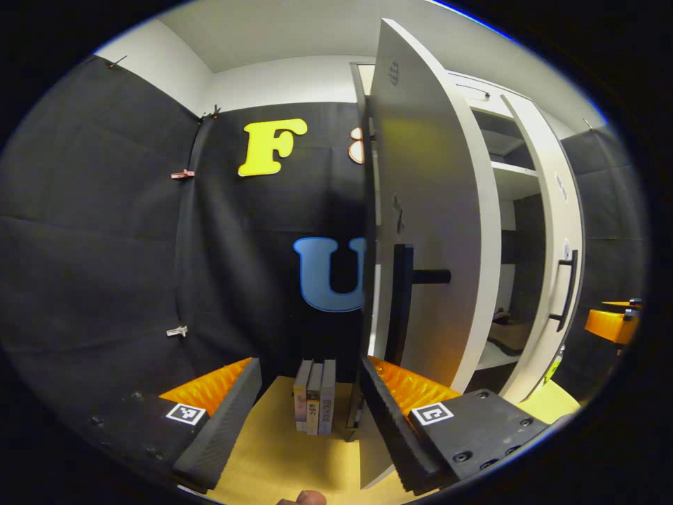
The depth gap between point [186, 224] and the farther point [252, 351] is 11 cm.
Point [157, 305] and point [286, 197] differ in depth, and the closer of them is point [157, 305].
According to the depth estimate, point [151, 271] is 57 cm from the camera.
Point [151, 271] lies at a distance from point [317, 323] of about 69 cm.
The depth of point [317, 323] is 89 cm.
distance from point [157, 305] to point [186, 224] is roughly 38 cm
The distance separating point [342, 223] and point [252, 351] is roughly 75 cm.
